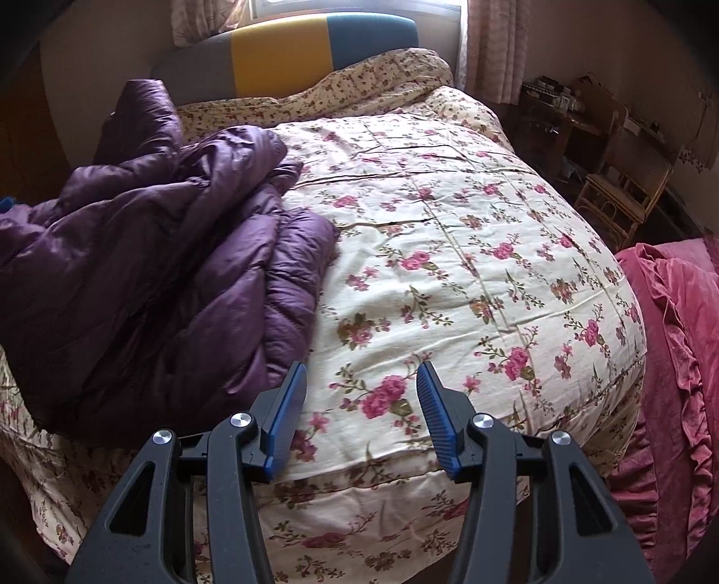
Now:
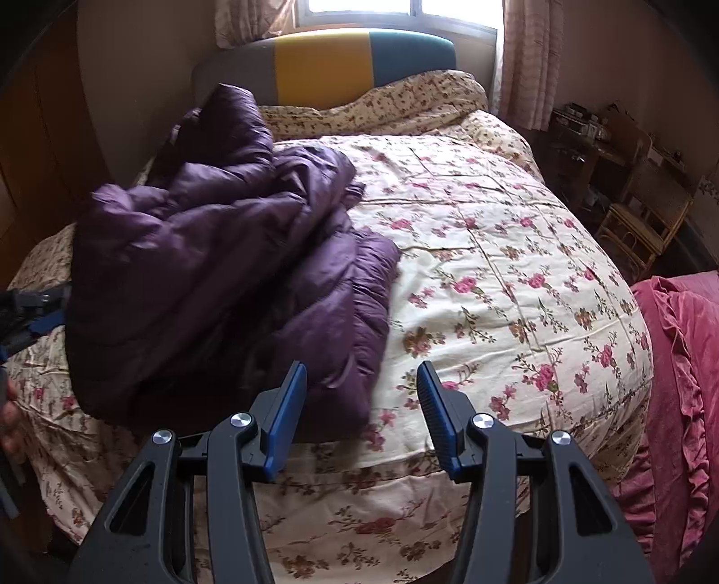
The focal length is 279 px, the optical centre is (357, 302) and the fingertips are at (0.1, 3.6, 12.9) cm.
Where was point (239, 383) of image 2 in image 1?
[153, 389]
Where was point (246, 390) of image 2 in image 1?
[158, 397]
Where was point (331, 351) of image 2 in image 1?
[231, 350]
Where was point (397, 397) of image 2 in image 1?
[329, 398]
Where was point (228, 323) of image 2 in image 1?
[144, 326]
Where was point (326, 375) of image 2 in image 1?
[227, 379]
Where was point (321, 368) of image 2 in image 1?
[220, 370]
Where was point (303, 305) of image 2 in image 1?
[206, 299]
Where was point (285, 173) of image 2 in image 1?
[196, 158]
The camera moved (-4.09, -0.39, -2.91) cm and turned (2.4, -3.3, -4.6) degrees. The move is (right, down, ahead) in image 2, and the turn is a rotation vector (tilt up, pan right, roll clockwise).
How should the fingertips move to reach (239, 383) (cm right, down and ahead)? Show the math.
Same point in image 1: (153, 389)
Lens distortion: too large to triangulate
Estimated depth ≈ 15.7 cm
Right of the camera ≈ -7.4 cm
Down from the camera ≈ 5.0 cm
From the fingertips = (right, down, depth) − fingertips = (-7.4, 5.0, 15.7) − (0.1, 3.6, 12.9) = (-7.5, 1.4, 2.8) cm
Between the fingers? no
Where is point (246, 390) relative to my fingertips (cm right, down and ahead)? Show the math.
Same point in image 1: (158, 397)
Lens distortion: too large to triangulate
Estimated depth ≈ 15.5 cm
Right of the camera ≈ -6.9 cm
Down from the camera ≈ 5.4 cm
From the fingertips = (right, down, depth) − fingertips = (-6.9, 5.4, 15.5) − (0.1, 3.6, 12.9) = (-7.0, 1.8, 2.6) cm
Between the fingers? no
